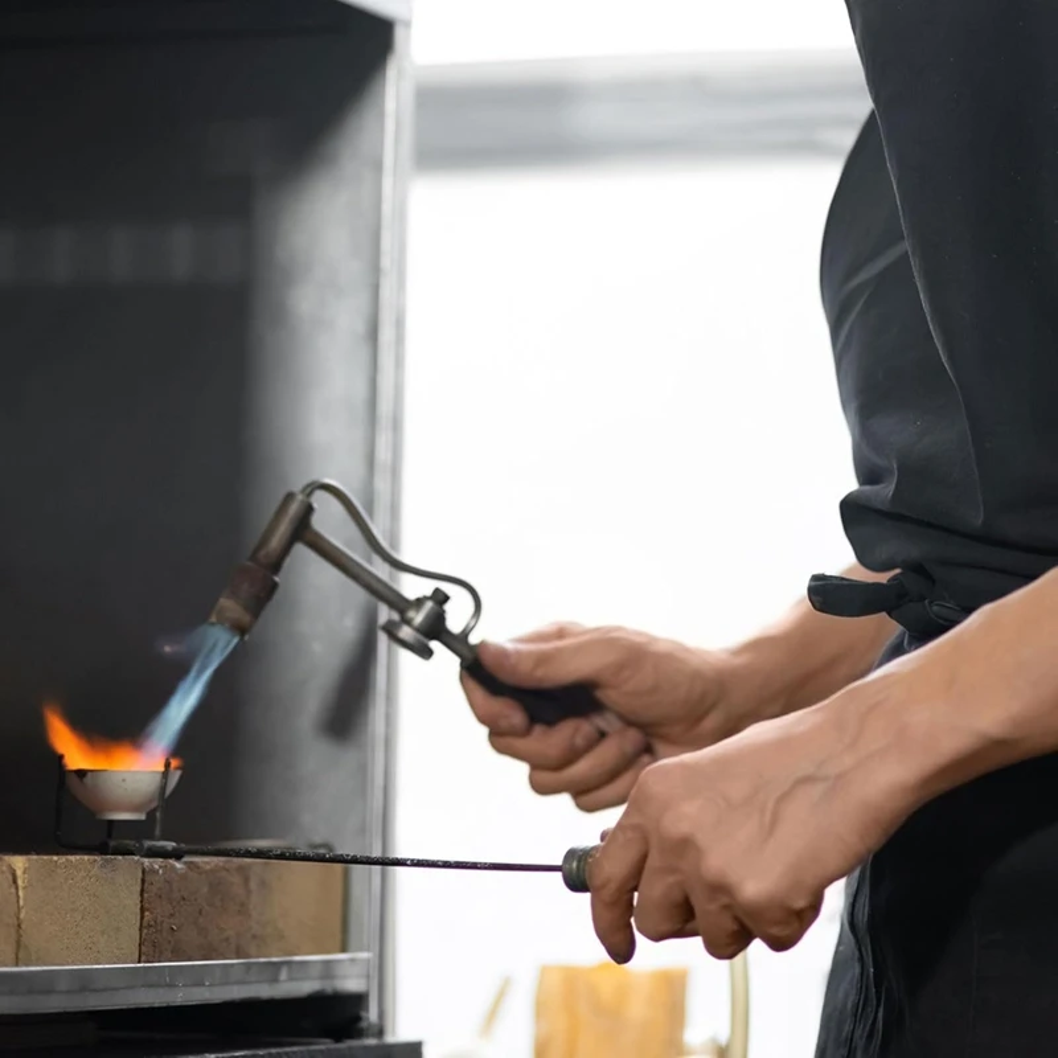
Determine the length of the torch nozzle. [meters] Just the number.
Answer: 0.09
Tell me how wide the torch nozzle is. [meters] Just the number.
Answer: 0.02
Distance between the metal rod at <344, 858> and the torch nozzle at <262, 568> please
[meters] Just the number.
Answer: 0.28
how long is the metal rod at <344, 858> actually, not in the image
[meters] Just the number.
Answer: 0.20
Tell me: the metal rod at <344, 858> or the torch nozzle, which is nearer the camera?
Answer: metal rod
